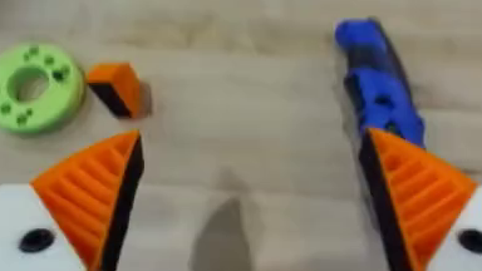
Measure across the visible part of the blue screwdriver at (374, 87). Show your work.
Actual span ≈ 5.0 cm
Edge pixels: (349, 97), (405, 76)
Span in pixels = √((405 − 349)² + (97 − 76)²) = 60 px
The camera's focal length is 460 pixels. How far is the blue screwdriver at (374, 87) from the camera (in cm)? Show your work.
Depth = focal length × actual span / span in pixels = 460 × 5.0 / 60 = 38.3 cm
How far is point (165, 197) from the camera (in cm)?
39.8
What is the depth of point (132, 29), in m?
0.459
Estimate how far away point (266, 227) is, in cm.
38.9
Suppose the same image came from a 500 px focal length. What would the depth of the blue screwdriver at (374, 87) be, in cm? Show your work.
Depth = focal length × actual span / span in pixels = 500 × 5.0 / 60 = 41.7 cm
